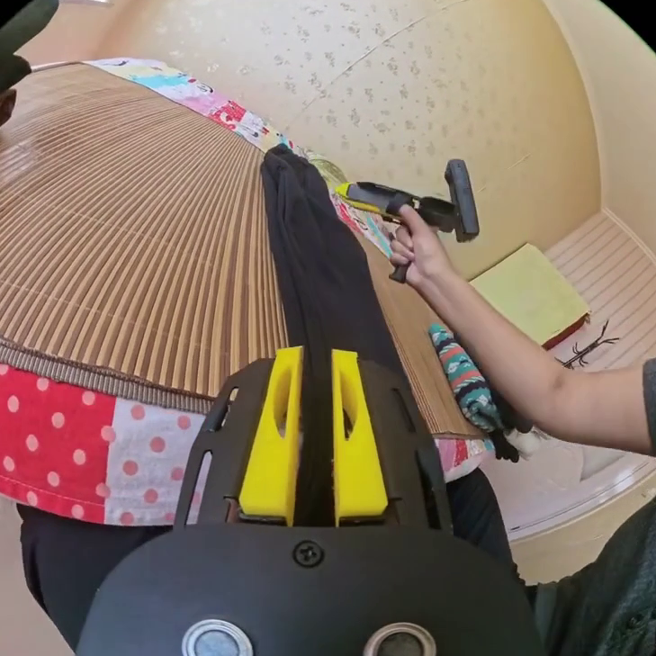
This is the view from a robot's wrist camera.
Operator: Okay, the point at (x=286, y=305) versus the point at (x=183, y=345): which one's closer to the camera?
Robot: point at (x=183, y=345)
Operator: Which has more distance from the camera: the point at (x=146, y=367) or the point at (x=211, y=180)?
Robot: point at (x=211, y=180)
Operator: At what distance from the camera does the point at (x=118, y=513) appear, in millimetres? Number only.
Robot: 86
